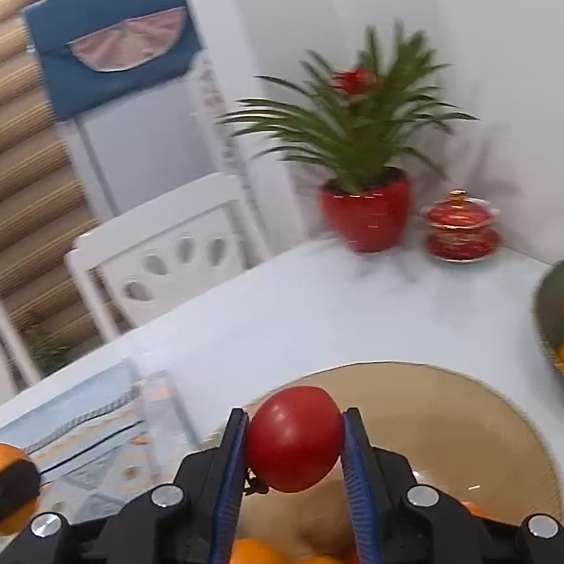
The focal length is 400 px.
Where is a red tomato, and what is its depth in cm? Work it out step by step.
Location: (293, 442)
Opposite edges: (258, 476), (333, 400)
Span in the image = sqrt((333 - 258)^2 + (476 - 400)^2) = 107 px
Actual span: about 3.1 cm
Depth = focal length * actual span / span in the image = 400 * 3.1 / 107 = 11.6 cm
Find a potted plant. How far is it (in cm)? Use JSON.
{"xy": [362, 118], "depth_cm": 51.4}
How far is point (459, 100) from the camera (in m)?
0.50
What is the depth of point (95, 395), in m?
0.52
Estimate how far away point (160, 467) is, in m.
0.38
